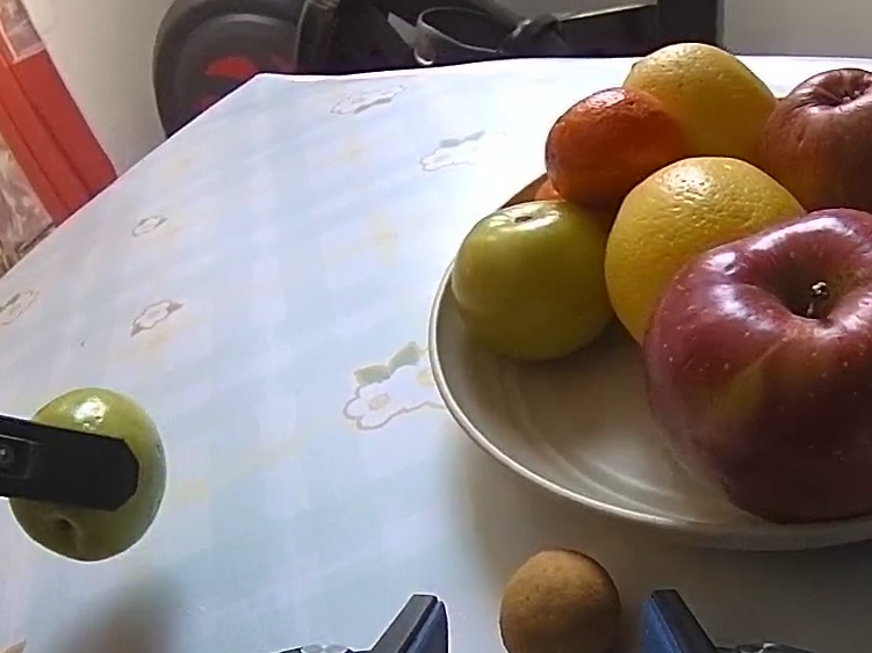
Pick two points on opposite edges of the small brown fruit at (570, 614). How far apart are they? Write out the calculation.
Real size: about 2.5 cm
Endpoints: (501, 614), (620, 614)
Size in pixels = 620 - 501 = 119 px
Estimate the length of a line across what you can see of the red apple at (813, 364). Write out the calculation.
Real size: about 5.8 cm
Endpoints: (768, 228), (863, 512)
Size in pixels = sqrt((863 - 768)^2 + (512 - 228)^2) = 299 px
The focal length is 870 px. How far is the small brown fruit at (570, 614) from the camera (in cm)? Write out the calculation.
Distance = focal length * real size / size in pixels = 870 * 2.5 / 119 = 18.3 cm
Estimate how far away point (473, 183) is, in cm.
36.6
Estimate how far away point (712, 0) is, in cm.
73.1
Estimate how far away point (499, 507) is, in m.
0.226
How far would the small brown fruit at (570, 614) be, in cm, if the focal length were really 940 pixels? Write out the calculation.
Distance = focal length * real size / size in pixels = 940 * 2.5 / 119 = 19.7 cm
